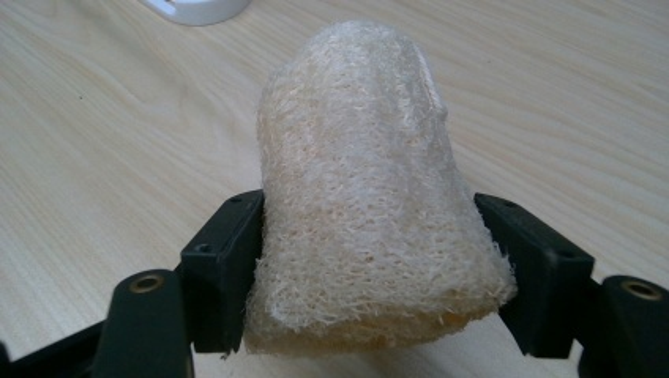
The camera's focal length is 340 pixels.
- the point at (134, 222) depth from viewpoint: 0.158 metres
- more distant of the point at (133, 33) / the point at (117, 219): the point at (133, 33)
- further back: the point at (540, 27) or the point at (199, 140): the point at (540, 27)
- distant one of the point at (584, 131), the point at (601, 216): the point at (584, 131)
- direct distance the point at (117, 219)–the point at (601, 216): 0.230 metres
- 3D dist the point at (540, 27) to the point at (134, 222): 0.279 metres
